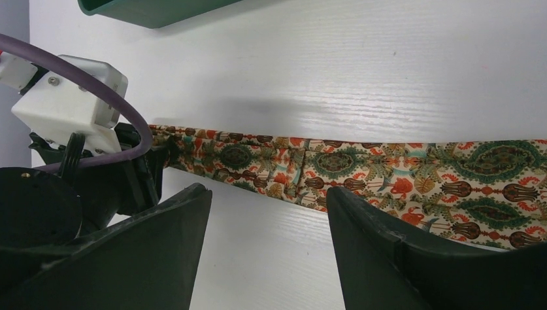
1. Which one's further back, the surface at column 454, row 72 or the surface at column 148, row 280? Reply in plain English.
The surface at column 454, row 72 is more distant.
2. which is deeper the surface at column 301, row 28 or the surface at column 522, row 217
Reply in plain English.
The surface at column 301, row 28 is more distant.
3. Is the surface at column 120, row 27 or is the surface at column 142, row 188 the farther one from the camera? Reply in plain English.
The more distant is the surface at column 120, row 27.
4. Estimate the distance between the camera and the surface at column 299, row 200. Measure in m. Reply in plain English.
The camera is 0.277 m from the surface at column 299, row 200.
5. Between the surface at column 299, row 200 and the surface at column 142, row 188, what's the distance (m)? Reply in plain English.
Roughly 0.148 m.
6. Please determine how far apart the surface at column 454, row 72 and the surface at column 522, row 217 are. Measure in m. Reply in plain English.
Roughly 0.113 m in a straight line.
